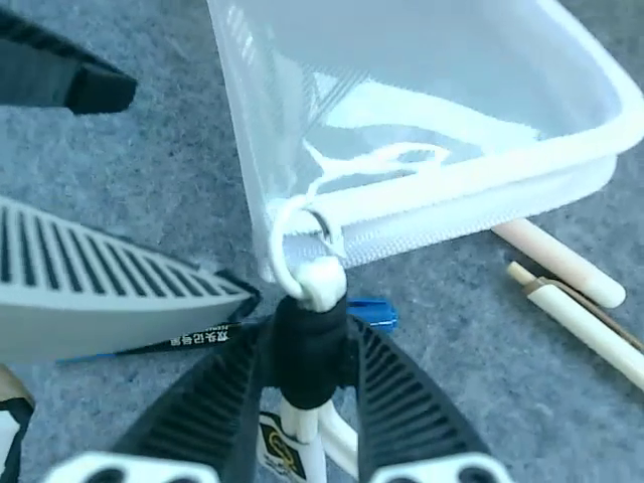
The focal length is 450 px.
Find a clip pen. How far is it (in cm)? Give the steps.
Position in the image: (521, 233)
Opposite edges: (552, 272), (569, 248)
Span in pixels = √((569 - 552)² + (272 - 248)²) = 29 px
True span ≈ 1.1 cm
Depth = focal length · true span / span in pixels = 450 · 1.1 / 29 = 17.1 cm
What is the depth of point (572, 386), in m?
0.177
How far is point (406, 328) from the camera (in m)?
0.184
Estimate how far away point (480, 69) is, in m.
0.200
